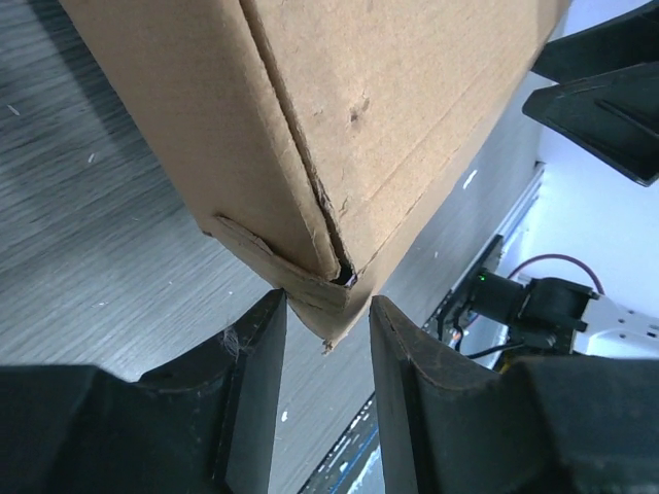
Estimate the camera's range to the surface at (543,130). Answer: ~681 millimeters
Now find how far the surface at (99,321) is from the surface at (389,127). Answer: ~132 millimeters
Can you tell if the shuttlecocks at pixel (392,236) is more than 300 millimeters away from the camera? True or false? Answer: I can't find the shuttlecocks in this picture.
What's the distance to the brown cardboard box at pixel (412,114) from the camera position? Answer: ~127 millimeters
